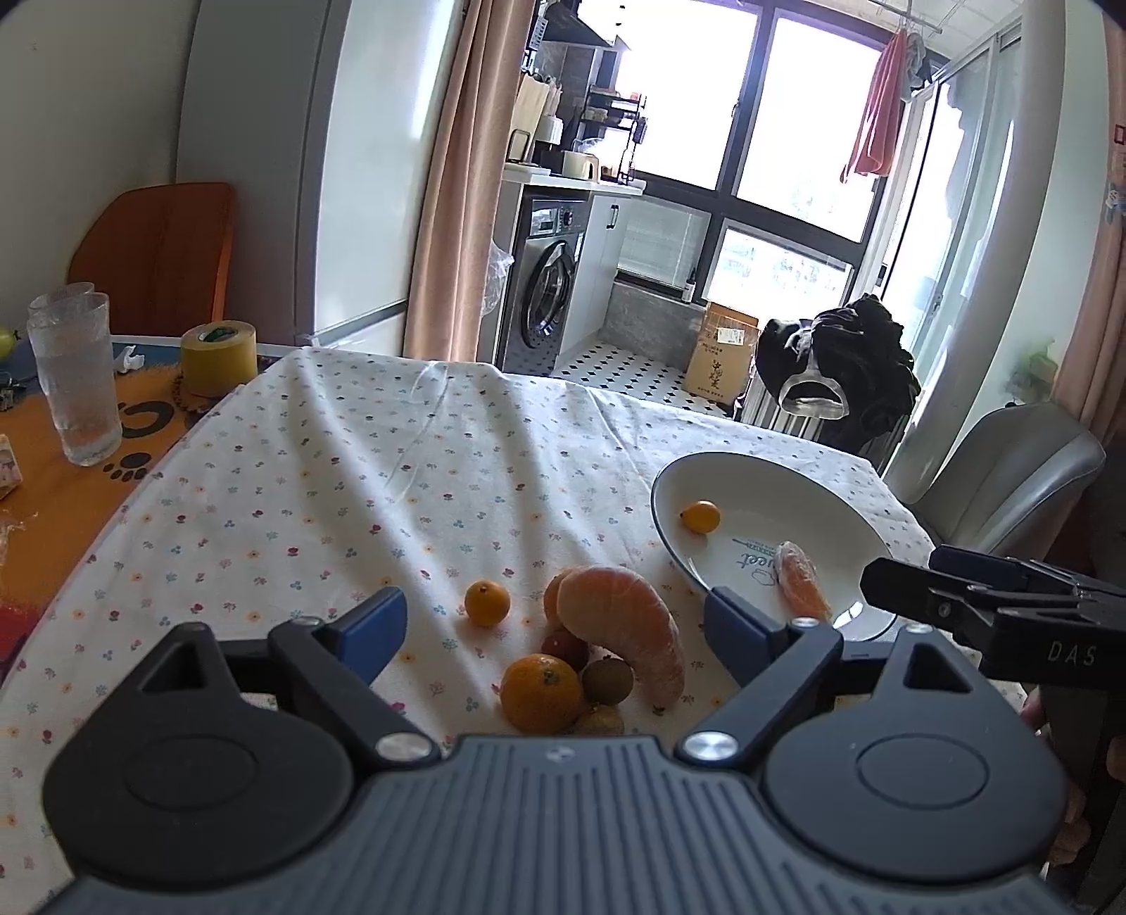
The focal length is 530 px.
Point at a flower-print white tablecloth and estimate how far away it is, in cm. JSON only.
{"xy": [338, 485], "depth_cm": 33.5}
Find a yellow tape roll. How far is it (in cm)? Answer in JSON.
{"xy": [217, 356], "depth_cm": 39.5}
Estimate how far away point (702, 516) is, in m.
0.372
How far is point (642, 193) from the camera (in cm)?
246.1
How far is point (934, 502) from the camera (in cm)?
108.6
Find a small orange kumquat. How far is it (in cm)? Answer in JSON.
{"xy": [487, 603], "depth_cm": 27.3}
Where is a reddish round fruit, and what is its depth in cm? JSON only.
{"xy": [565, 649], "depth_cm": 25.2}
